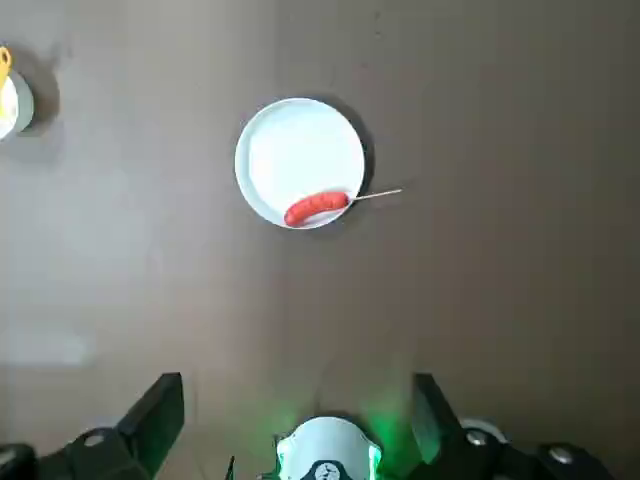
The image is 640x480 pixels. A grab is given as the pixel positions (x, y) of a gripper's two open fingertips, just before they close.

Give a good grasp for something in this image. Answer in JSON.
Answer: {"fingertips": [[315, 184], [344, 219]]}

